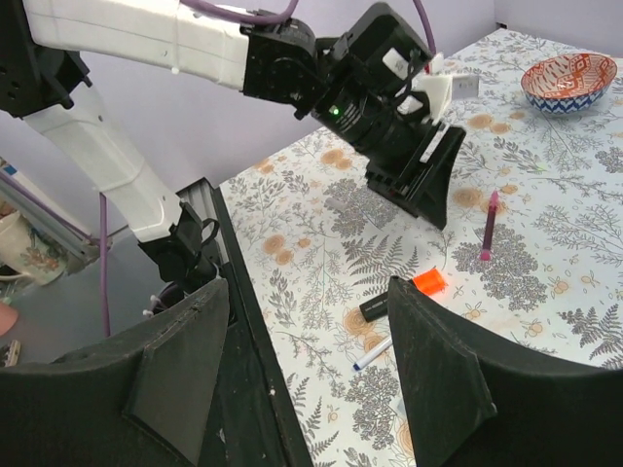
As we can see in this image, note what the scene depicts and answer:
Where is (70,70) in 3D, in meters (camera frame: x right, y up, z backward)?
(-0.242, 0.168, -0.379)

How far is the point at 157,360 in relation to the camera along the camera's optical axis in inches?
3.23

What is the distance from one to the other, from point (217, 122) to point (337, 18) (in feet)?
1.016

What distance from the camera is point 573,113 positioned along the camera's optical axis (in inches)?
22.57

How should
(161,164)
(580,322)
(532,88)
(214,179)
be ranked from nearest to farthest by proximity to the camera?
(580,322) < (532,88) < (161,164) < (214,179)

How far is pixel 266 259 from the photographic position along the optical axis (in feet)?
1.995

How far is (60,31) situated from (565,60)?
0.670 m

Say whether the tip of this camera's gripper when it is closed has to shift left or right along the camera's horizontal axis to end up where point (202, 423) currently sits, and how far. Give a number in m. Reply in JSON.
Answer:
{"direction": "left", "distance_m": 0.032}

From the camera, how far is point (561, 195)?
0.487 m

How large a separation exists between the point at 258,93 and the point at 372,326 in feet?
0.957

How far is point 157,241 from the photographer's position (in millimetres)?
502

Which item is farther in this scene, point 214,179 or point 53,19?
point 214,179

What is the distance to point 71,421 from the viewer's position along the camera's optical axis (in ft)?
0.187

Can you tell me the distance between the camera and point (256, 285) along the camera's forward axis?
1.898ft

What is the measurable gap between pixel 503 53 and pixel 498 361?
33.79 inches

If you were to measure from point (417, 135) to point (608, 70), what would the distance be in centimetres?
36.4

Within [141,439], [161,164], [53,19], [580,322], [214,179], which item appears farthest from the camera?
[214,179]

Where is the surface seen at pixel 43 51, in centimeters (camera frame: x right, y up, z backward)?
(-24.1, 16.8, -34.0)

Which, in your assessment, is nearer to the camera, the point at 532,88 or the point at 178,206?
the point at 178,206

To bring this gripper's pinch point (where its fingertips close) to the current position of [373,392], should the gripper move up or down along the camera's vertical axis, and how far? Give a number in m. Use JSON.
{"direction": "down", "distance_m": 0.147}

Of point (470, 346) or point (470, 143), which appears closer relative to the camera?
point (470, 346)

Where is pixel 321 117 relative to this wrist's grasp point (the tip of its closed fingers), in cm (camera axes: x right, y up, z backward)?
(1.1, 13.8, -22.7)

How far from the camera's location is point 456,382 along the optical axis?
79 mm

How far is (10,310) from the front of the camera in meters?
0.765

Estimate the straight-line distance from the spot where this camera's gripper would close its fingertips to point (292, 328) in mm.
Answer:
369

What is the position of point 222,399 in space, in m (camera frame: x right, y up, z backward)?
(-0.111, -0.201, -0.472)

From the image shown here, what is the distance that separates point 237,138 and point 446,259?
20.52 inches
